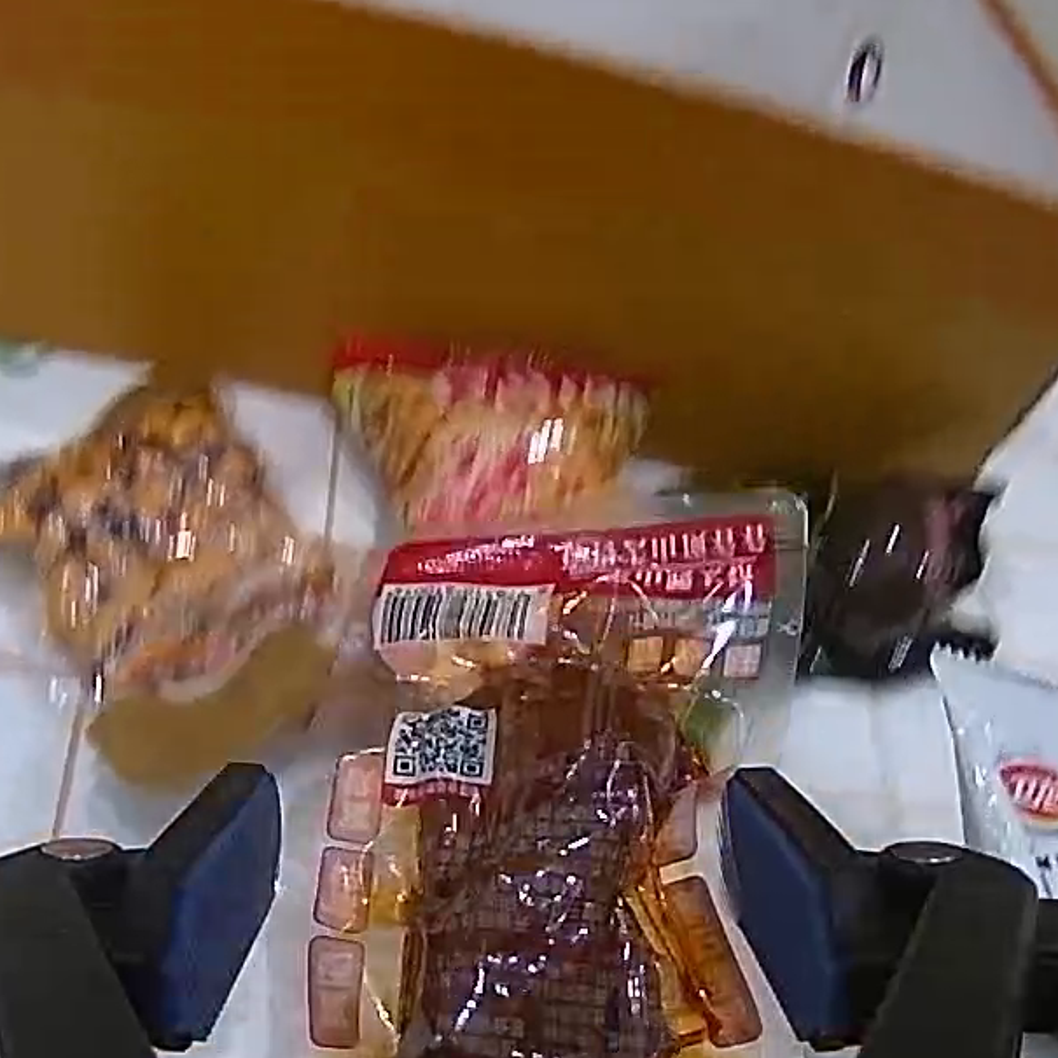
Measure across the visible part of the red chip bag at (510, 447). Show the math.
Actual span ~ 6.5 cm
Opposite edges: (358, 450), (639, 446)
Span in pixels = sqrt((639 - 358)**2 + (450 - 446)**2) = 281 px
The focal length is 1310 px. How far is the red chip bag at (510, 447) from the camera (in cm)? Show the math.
Depth = focal length * actual span / span in pixels = 1310 * 6.5 / 281 = 30.3 cm
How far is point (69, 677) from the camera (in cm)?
25.8
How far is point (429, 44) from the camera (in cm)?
24.9
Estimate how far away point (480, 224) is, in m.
0.28
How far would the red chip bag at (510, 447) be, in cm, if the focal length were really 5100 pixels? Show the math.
Depth = focal length * actual span / span in pixels = 5100 * 6.5 / 281 = 118.0 cm
